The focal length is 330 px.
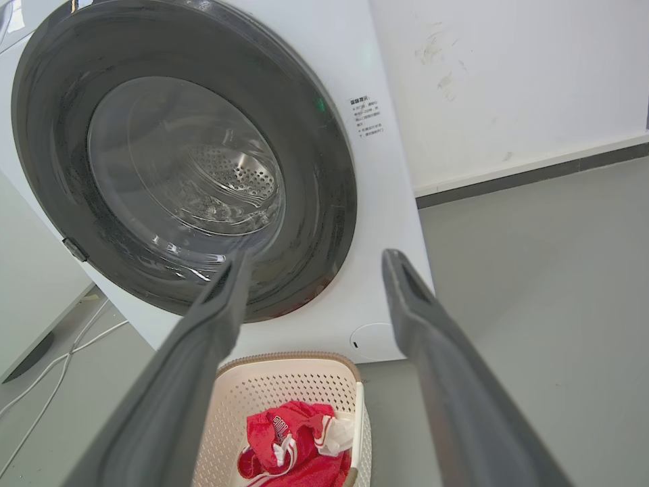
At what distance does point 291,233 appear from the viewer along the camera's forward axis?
0.492 metres

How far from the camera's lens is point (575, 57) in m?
0.851

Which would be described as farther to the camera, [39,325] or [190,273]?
[39,325]

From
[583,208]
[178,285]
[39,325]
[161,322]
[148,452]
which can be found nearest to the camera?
[148,452]

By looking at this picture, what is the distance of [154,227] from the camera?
1.905 ft

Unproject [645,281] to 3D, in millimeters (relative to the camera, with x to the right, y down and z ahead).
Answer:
(632, 74, 668)

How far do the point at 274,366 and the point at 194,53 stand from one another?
521 mm

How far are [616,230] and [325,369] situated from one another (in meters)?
0.751

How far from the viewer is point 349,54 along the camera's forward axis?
369mm

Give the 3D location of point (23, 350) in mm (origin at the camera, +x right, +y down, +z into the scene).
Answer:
(-1048, 375, 1100)

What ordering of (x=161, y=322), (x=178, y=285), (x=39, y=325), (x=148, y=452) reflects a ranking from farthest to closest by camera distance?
1. (x=39, y=325)
2. (x=161, y=322)
3. (x=178, y=285)
4. (x=148, y=452)

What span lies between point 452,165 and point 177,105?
85.0 cm

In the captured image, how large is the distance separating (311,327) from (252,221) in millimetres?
230

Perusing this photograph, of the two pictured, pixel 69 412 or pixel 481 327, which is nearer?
pixel 481 327

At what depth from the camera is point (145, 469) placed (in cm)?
5.5

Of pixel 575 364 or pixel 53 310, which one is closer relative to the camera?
pixel 575 364

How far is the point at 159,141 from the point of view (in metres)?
0.489

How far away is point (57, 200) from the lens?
0.497 metres

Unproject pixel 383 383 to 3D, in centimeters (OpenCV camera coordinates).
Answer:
(11.6, 28.1, 67.9)

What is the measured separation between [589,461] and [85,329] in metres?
1.507

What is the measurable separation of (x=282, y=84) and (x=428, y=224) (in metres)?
0.813

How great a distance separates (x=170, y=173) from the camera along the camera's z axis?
0.528 metres

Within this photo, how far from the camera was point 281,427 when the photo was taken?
0.610m
